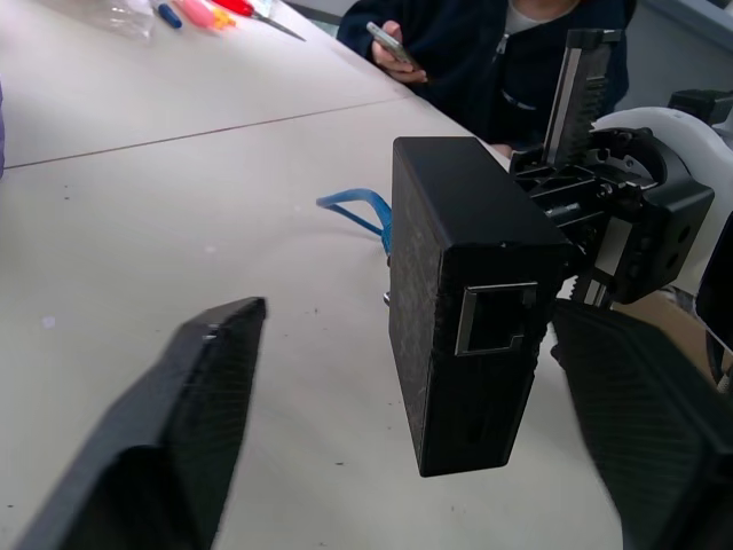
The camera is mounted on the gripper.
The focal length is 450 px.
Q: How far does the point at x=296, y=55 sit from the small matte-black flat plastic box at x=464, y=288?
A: distance from the small matte-black flat plastic box at x=464, y=288 to the point at x=296, y=55 is roughly 0.540 m
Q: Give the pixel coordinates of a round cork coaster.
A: I can't answer that: there isn't a round cork coaster in the photo.
